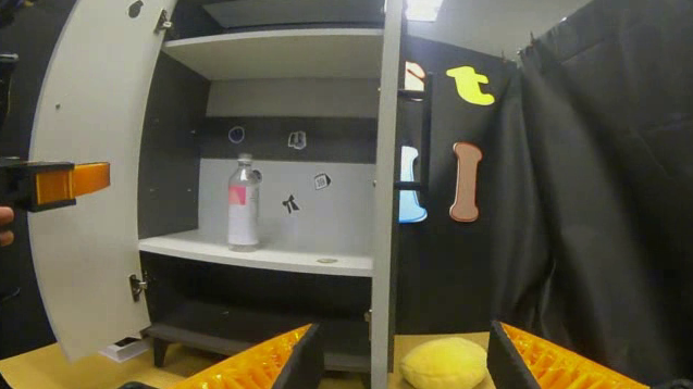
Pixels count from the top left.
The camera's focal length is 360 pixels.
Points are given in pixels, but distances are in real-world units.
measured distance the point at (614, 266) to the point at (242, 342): 1.06 m
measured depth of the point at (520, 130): 1.31 m
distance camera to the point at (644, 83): 0.67 m
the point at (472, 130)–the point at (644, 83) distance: 0.69 m
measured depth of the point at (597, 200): 0.91 m
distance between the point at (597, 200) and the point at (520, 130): 0.53 m
